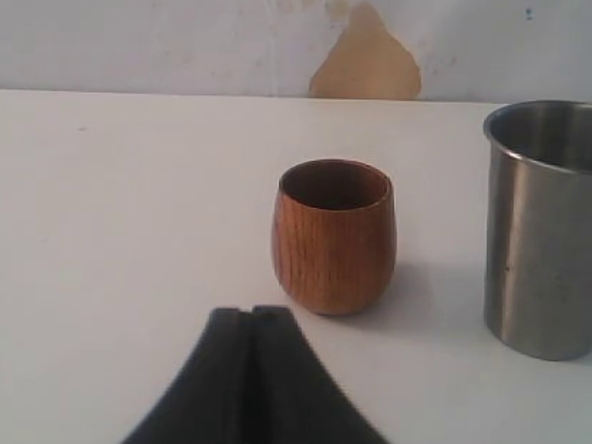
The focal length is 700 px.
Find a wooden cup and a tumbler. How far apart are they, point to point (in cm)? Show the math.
Wooden cup: pixel (336, 238), depth ≈ 39.5 cm
Tumbler: pixel (567, 225), depth ≈ 34.5 cm
Gap in the image plane ≈ 10.6 cm
Depth gap = 39.5 − 34.5 = 5.0 cm
Distance = √(gap in the image plane² + depth gap²) = √(10.6² + 5.0²) = 11.7 cm
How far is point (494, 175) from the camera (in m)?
0.371
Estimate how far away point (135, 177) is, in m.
0.578
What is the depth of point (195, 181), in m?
0.572
